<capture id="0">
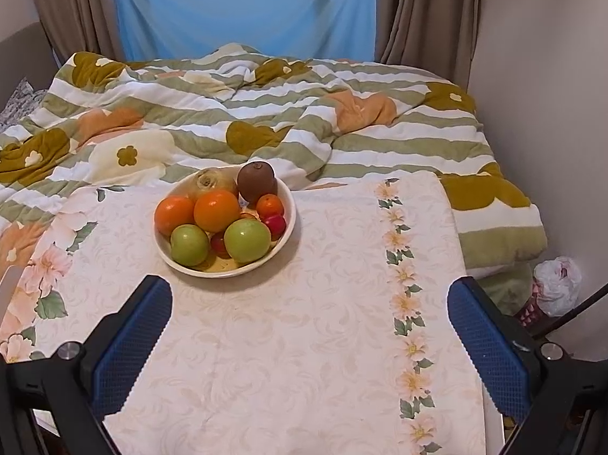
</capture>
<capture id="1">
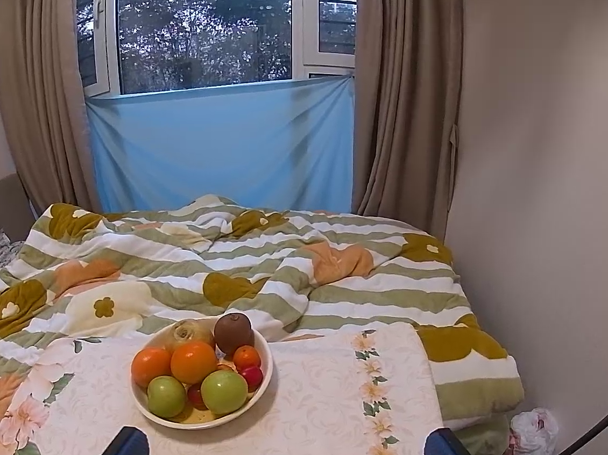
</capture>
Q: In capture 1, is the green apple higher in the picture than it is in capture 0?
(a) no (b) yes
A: (a)
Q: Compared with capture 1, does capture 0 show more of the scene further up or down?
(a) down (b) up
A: (a)
